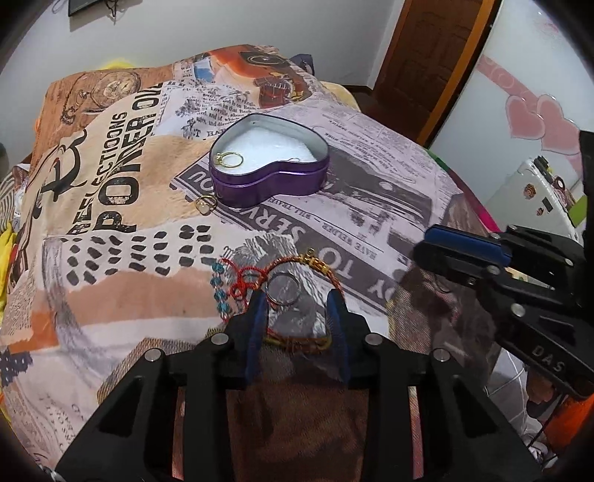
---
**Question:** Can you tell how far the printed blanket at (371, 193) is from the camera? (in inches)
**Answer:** 7.8

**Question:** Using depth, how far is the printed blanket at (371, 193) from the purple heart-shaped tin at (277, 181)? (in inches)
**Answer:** 3.4

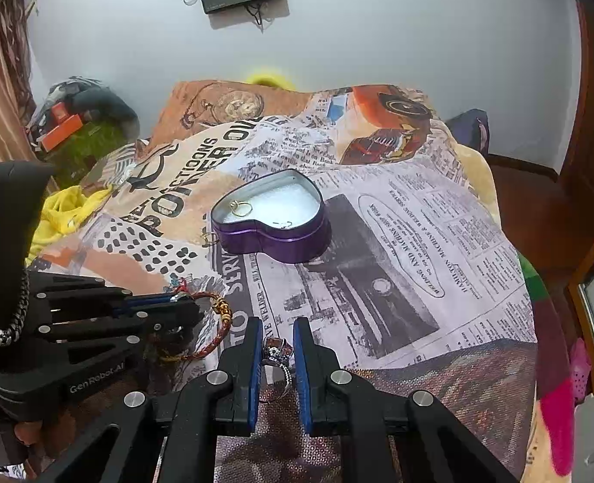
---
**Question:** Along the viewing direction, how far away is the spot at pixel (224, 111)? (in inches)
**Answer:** 22.8

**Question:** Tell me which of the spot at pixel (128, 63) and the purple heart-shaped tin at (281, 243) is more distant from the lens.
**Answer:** spot at pixel (128, 63)

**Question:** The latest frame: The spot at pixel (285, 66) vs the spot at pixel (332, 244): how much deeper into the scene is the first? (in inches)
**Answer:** 38.0

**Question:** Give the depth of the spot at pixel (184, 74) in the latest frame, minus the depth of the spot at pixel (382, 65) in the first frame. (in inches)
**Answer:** -11.0

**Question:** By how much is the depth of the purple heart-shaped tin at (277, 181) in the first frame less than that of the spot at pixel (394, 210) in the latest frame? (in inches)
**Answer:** 2.6

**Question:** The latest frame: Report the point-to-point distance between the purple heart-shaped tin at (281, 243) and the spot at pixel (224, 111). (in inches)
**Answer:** 20.4

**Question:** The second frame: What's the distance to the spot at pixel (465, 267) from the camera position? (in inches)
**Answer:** 7.4

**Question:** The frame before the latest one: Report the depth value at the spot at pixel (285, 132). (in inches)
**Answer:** 8.3

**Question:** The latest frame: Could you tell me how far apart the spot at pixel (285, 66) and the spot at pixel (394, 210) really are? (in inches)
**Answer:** 51.4

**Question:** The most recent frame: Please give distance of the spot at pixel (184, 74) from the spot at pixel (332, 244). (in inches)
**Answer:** 60.6

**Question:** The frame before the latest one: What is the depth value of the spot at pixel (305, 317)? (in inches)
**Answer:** 5.1

